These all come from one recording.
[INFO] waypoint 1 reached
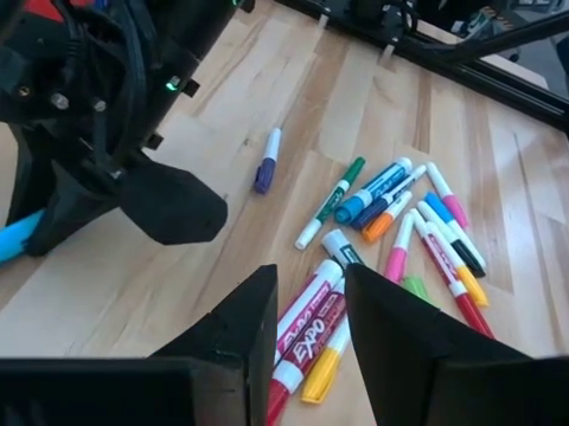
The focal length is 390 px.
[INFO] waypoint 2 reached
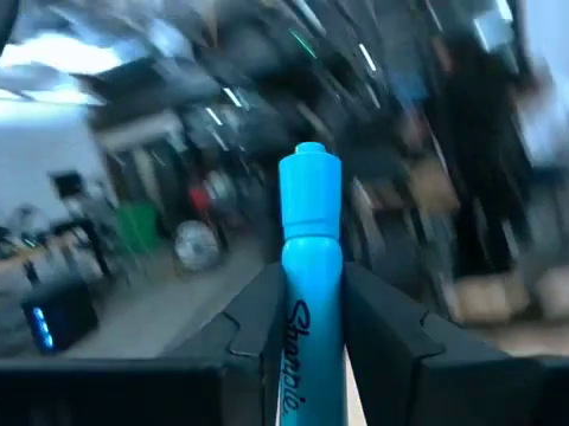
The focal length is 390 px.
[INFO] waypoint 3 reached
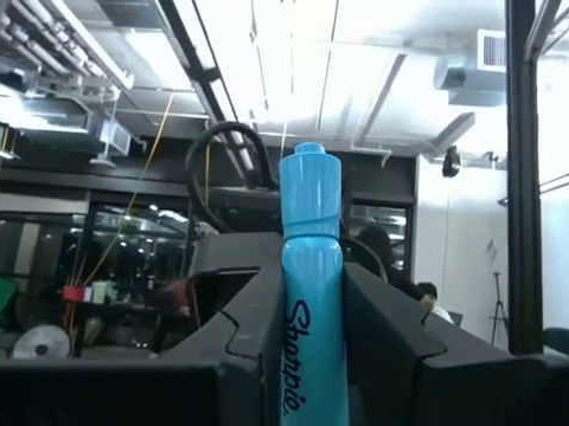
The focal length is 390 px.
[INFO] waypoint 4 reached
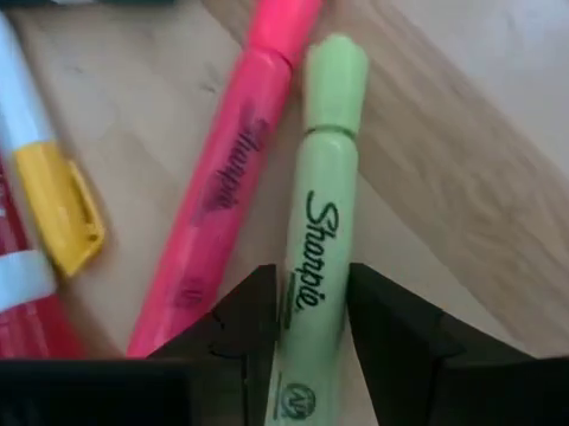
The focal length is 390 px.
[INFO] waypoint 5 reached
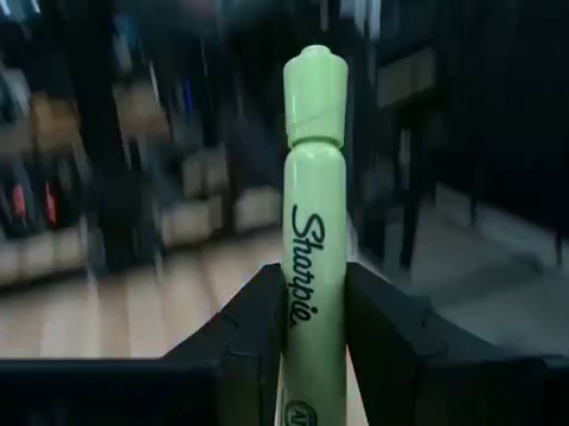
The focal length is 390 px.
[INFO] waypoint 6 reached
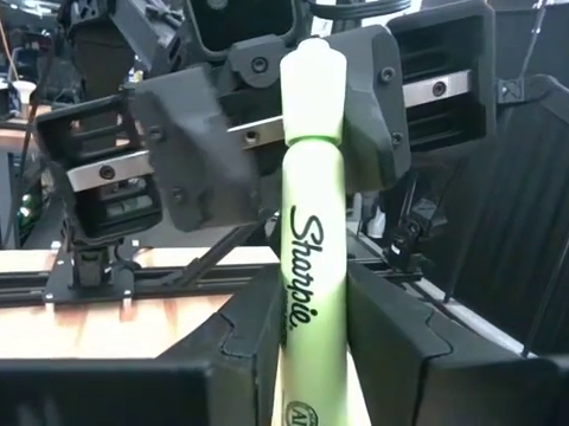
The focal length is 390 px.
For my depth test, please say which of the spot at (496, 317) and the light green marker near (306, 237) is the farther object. the spot at (496, 317)
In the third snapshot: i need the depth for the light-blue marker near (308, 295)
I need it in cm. 9.8cm
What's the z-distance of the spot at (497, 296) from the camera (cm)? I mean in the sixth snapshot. 231.1cm
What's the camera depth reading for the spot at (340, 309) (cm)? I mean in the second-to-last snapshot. 9.7cm
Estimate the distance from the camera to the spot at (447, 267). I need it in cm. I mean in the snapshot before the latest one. 208.4cm
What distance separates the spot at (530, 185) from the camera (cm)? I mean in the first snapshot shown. 47.4cm
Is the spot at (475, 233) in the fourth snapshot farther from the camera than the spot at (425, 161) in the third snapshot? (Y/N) N
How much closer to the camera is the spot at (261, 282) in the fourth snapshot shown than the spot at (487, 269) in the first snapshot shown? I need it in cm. 26.7cm
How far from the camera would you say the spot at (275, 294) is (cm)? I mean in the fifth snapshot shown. 8.4cm
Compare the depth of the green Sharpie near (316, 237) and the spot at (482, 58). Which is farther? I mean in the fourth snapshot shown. the spot at (482, 58)
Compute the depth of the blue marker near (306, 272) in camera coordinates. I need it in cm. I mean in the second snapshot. 9.5cm
